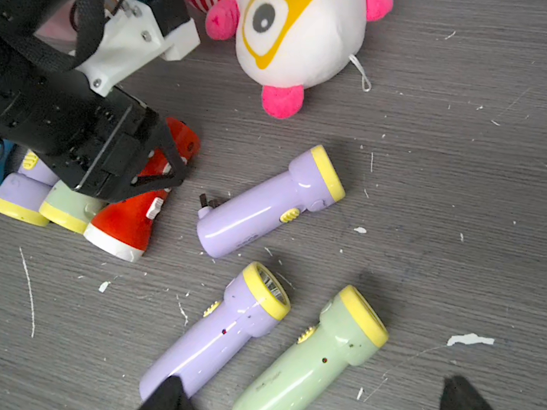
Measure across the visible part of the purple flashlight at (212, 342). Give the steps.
Actual size ≈ 3.5 cm
Opposite edges: (194, 324), (229, 359)
Size in the image = sqrt((229 - 194)^2 + (359 - 324)^2) = 49 px
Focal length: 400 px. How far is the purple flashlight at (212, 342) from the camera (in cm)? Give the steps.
Depth = focal length * actual size / size in the image = 400 * 3.5 / 49 = 28.6 cm
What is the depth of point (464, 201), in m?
0.318
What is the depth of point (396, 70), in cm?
35.7
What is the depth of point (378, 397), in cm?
29.1
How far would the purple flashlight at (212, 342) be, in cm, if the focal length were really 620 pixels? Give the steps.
Depth = focal length * actual size / size in the image = 620 * 3.5 / 49 = 44.3 cm
